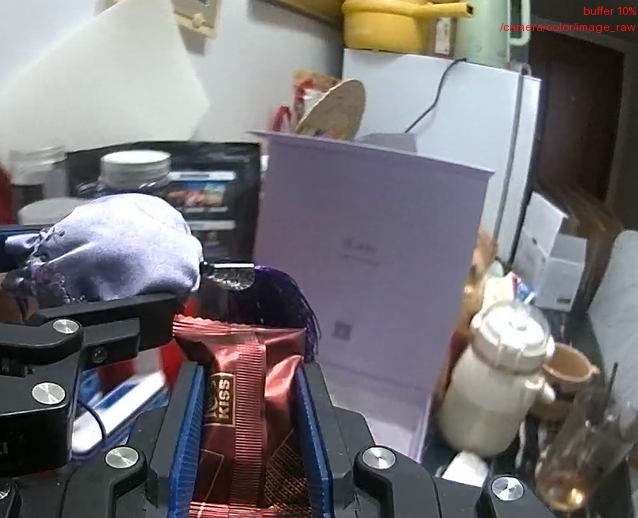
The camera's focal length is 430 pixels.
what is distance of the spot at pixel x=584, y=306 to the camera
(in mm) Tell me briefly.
823 mm.
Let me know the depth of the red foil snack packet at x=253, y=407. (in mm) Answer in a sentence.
I'd say 107 mm.
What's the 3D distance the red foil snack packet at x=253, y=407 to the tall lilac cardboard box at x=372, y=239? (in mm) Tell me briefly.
Around 321 mm.
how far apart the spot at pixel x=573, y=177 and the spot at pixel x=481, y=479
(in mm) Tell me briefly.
~3693 mm
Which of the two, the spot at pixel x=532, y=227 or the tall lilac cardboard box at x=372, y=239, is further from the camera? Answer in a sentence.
The spot at pixel x=532, y=227 lies farther out.
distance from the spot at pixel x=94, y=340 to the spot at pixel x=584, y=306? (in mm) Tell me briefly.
Straight line: 978 mm.
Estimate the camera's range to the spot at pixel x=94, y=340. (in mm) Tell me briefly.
101 mm, roughly.
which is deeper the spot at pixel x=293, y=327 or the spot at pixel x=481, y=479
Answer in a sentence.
It would be the spot at pixel x=481, y=479.
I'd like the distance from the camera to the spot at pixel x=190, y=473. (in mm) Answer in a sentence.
I'd estimate 78 mm.
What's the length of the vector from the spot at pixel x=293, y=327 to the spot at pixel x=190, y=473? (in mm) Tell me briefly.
Roughly 67 mm in a straight line.
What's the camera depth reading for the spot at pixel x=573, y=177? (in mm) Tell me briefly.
3268 mm.
